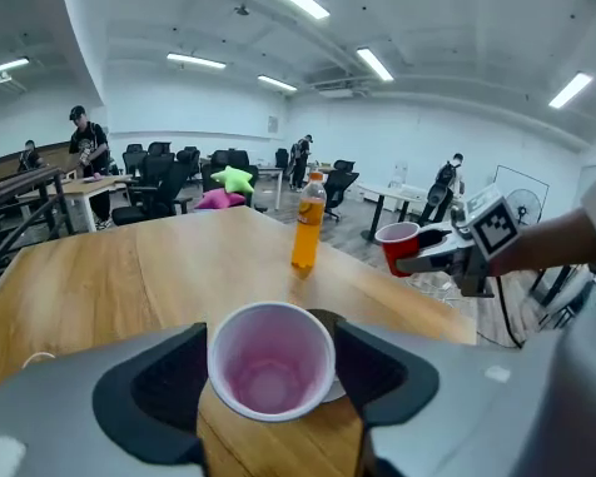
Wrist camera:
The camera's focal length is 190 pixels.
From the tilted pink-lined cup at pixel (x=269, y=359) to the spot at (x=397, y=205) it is 5.14 metres.
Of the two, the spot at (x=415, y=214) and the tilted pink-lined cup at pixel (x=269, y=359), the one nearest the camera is the tilted pink-lined cup at pixel (x=269, y=359).
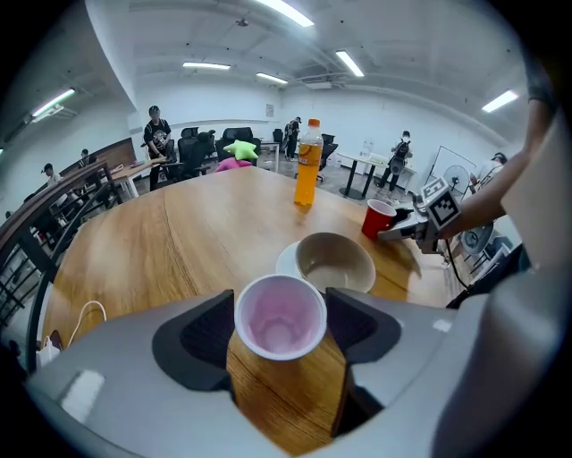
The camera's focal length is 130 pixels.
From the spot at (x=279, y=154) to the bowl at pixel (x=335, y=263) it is 5.99 metres.
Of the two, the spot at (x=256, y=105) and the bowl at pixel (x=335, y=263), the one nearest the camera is the bowl at pixel (x=335, y=263).
